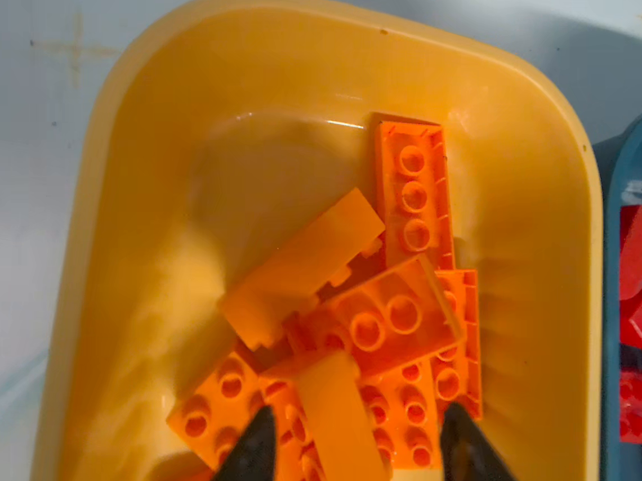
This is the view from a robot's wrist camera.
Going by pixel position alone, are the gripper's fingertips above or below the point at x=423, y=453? above
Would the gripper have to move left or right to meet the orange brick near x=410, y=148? right
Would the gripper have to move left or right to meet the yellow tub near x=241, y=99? left
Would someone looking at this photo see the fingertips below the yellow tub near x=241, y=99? yes
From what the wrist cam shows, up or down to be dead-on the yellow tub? up
